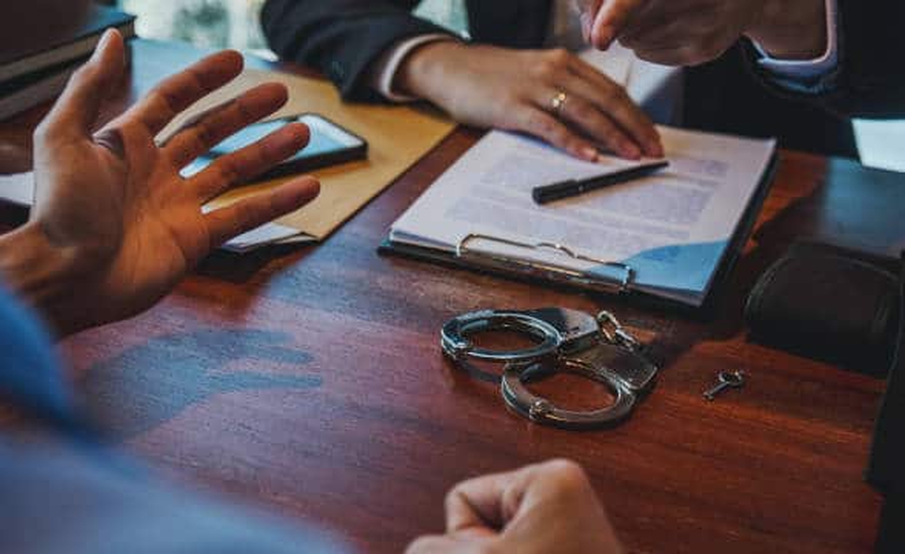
What is the true 3D distance from the point at <302, 345> to the tan folder at <353, 177>, in cm?
approximately 24.4 cm
distance from camera to the white paper document at <599, 220>, in cm?
approximately 115.6 cm
Can you tell how far the tan folder at <353, 177> is from the camera, in cm?
approximately 122.9 cm
Estimate the true distance between the white paper document at <599, 220> and the clipboard at <590, 280>. In cm, please.
approximately 8.7 cm
Taking depth into account, what's the distance between the metal clipboard clip at <544, 265> and the smartphone at <303, 160>, in cm?
approximately 22.9 cm
The smartphone at <303, 160> or the point at <831, 376>: which one is farther away from the camera?
the smartphone at <303, 160>
